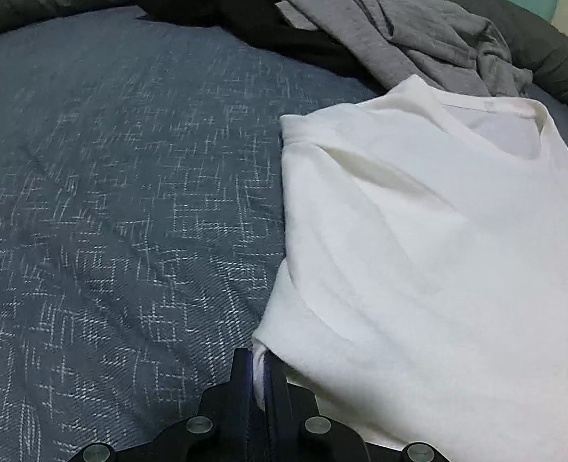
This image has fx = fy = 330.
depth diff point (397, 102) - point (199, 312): 0.124m
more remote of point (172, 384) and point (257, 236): point (257, 236)
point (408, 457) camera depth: 0.062m
